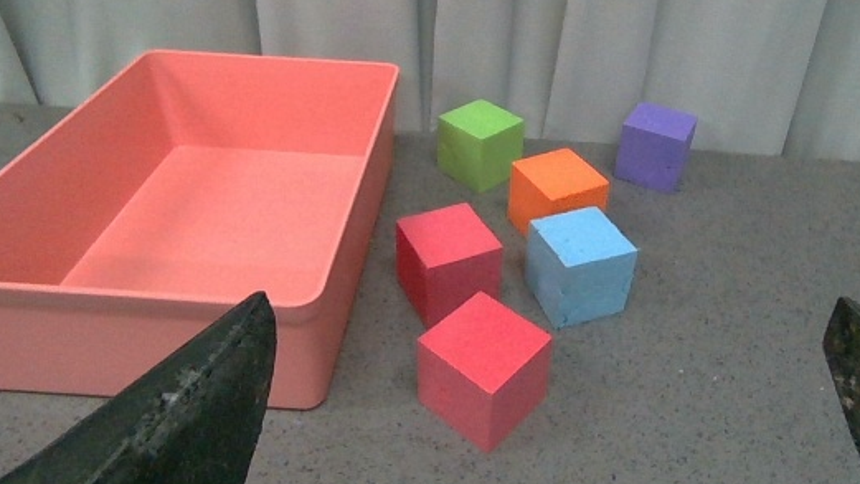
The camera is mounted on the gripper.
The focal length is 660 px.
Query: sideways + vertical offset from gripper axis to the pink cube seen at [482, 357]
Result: left: 1.1 centimetres, down: 20.7 centimetres
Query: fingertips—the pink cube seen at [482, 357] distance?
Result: approximately 29.4 centimetres
